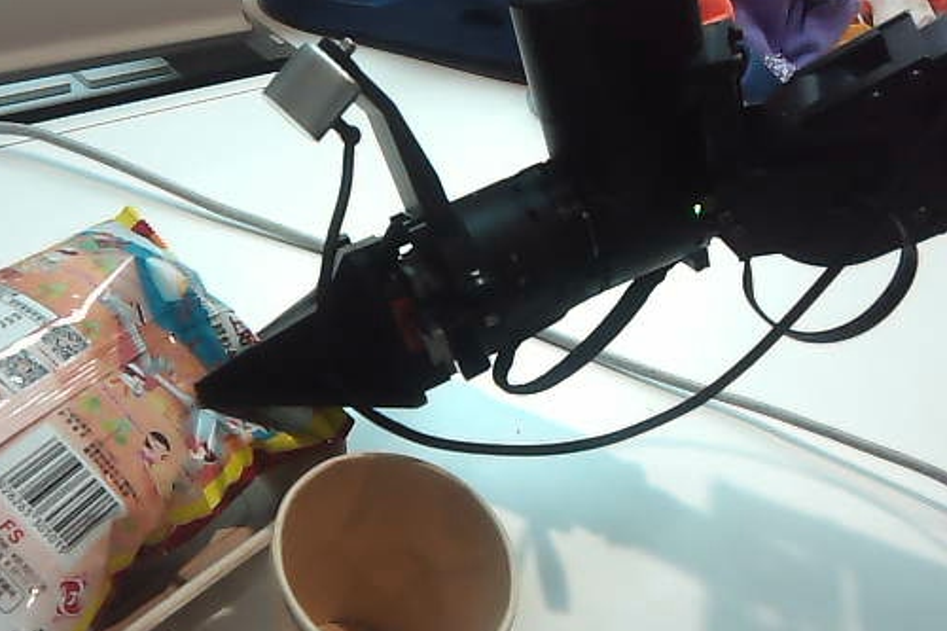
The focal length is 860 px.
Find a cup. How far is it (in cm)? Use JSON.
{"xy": [393, 565], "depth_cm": 30.6}
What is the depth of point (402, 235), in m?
0.31
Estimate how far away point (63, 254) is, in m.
0.32
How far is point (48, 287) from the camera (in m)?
0.30
